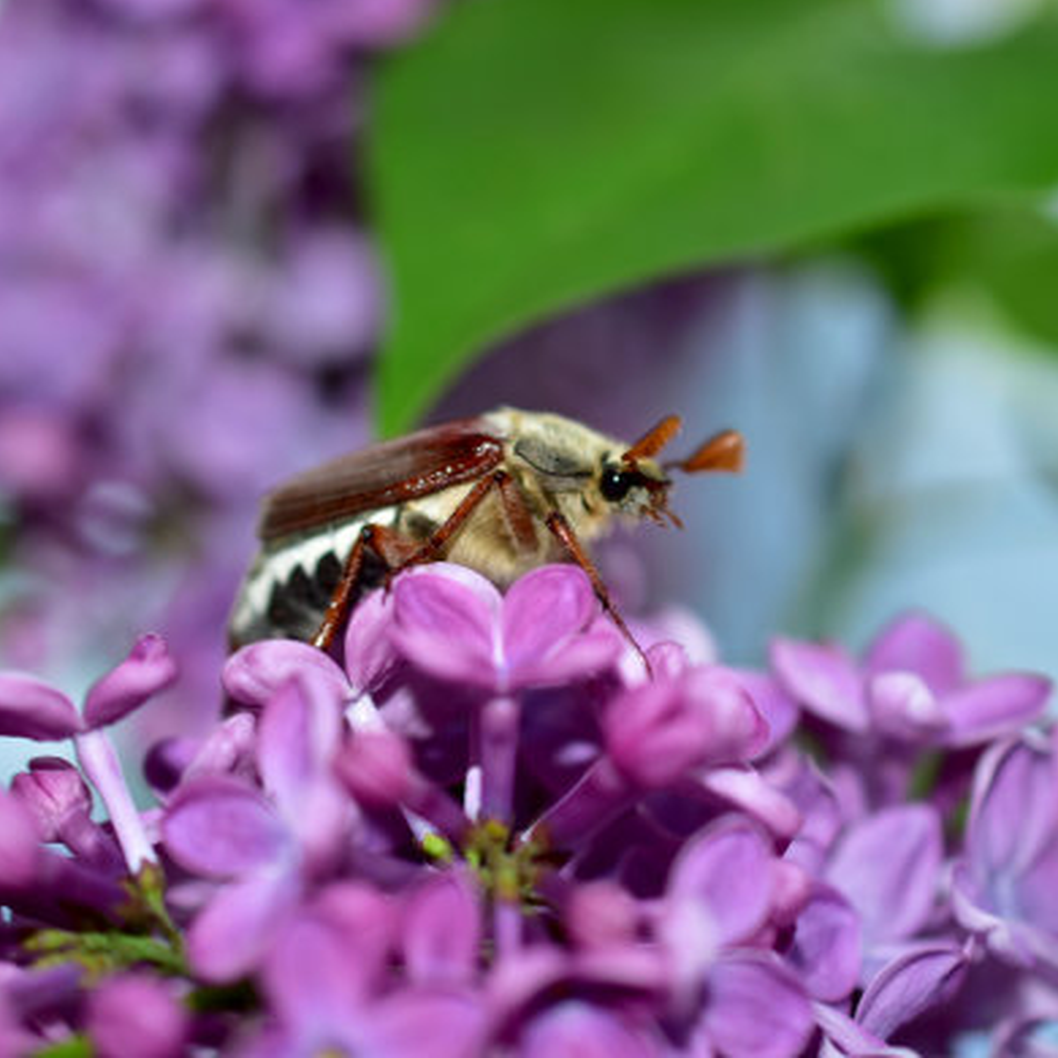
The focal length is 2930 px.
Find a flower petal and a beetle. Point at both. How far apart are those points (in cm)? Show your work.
Flower petal: pixel (1013, 807), depth ≈ 13.9 cm
Beetle: pixel (454, 511), depth ≈ 14.2 cm
Gap in the image plane ≈ 3.0 cm
Depth gap = 14.2 − 13.9 = 0.3 cm
Total distance = √(gap in the image plane² + depth gap²) = √(3.0² + 0.3²) = 3.0 cm
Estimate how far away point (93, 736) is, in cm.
13.4
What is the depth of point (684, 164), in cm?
19.5
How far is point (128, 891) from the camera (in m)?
0.127
